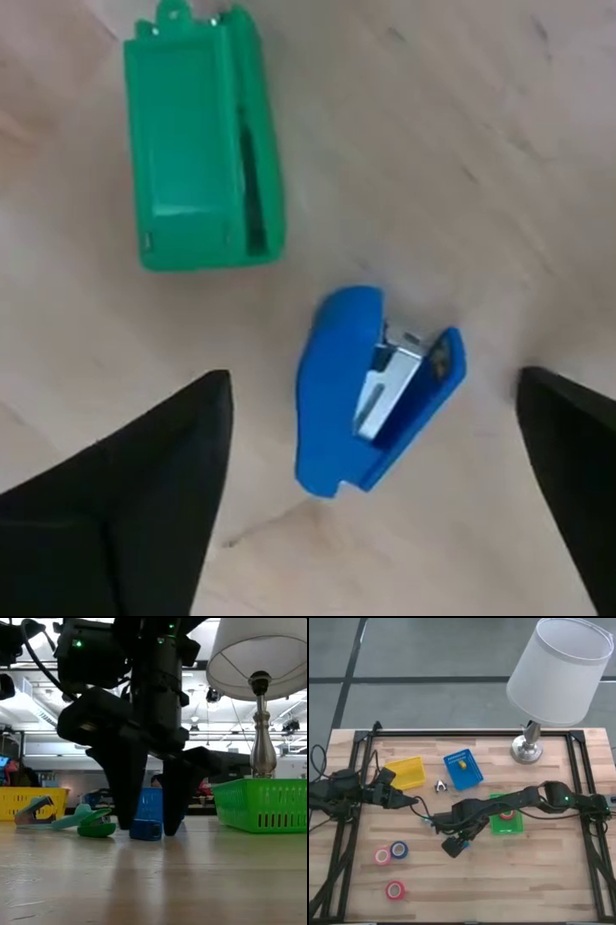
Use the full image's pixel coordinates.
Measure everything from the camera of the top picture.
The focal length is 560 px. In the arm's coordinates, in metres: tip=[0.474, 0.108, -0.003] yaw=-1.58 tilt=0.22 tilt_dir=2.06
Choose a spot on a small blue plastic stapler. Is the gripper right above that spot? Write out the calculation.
Small blue plastic stapler: pixel (373, 392)
Where the gripper would land: (390, 401)
Error right in the image ≈ -0.003 m
Error up in the image ≈ 0.007 m
Image right, in the arm's axes = (cos(yaw), sin(yaw)) = (cos(-1.58), sin(-1.58)) = (-0.009, -1.000)
Image up, in the arm's axes = (-sin(yaw), cos(yaw)) = (1.000, -0.009)
Move = error right × image right + error up × image up = -0.003 × (-0.009, -1.000) + 0.007 × (1.000, -0.009) = (0.007, 0.003) m
New position = tip + move = (0.474, 0.108) + (0.007, 0.003) = (0.481, 0.111) m
Length of the move = √(0.007² + 0.003²) = 0.008 m
Lined up (within 0.02 m)? 0.008 < 0.02, so yes
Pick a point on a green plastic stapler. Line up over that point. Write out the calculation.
Green plastic stapler: pixel (204, 141)
Where the gripper would land: (390, 401)
Error right in the image ≈ -0.025 m
Error up in the image ≈ 0.052 m
Image right, in the arm's axes = (cos(yaw), sin(yaw)) = (cos(-1.58), sin(-1.58)) = (-0.009, -1.000)
Image up, in the arm's axes = (-sin(yaw), cos(yaw)) = (1.000, -0.009)
Move = error right × image right + error up × image up = -0.025 × (-0.009, -1.000) + 0.052 × (1.000, -0.009) = (0.052, 0.025) m
New position = tip + move = (0.474, 0.108) + (0.052, 0.025) = (0.526, 0.133) m
Length of the move = √(0.052² + 0.025²) = 0.058 m
Lined up before moving (within 0.02 m)? 0.058 ≥ 0.02, so no
